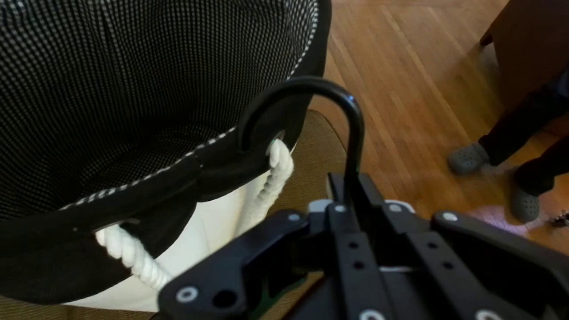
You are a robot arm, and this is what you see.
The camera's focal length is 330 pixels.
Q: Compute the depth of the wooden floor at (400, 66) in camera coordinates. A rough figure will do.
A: 1.7 m
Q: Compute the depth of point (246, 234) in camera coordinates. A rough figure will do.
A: 0.1 m
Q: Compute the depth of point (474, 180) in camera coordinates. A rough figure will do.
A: 1.4 m
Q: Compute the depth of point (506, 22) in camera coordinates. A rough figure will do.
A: 1.7 m
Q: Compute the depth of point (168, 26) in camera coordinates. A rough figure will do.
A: 0.5 m
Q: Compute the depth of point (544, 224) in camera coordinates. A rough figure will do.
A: 1.4 m
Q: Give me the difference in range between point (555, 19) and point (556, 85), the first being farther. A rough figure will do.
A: 0.2 m
